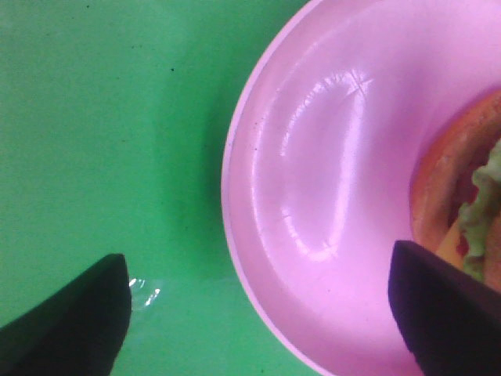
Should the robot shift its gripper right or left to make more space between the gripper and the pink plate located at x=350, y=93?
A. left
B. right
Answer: A. left
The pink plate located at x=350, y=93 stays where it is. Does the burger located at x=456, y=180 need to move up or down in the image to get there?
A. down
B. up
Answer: B. up
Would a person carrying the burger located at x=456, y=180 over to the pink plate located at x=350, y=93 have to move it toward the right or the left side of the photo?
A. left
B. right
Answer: A. left
